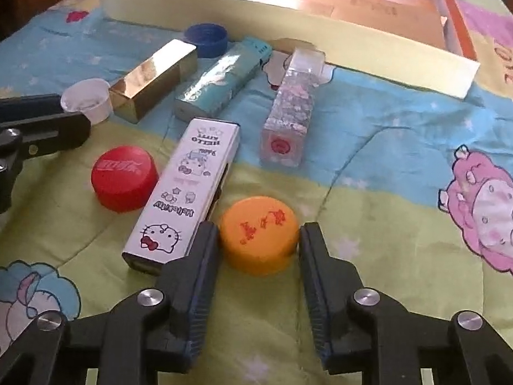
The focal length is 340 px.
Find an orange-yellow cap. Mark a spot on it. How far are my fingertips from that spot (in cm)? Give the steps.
Where the fingertips would meet: at (264, 238), depth ≈ 12.9 cm
Orange-yellow cap: at (259, 234), depth ≈ 11.9 cm
Ahead = object depth - fingertip depth = 11.9 - 12.9 = -1.0 cm
Right of the fingertips ≈ -0.2 cm
Down from the fingertips ≈ -0.4 cm
Straight-line distance = √(ahead² + right² + down²) = √((-1.0)² + (-0.2)² + (-0.4)²) = 1.1 cm
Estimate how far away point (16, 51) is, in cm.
22.6
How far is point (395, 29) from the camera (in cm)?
26.3
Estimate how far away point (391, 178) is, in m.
0.155
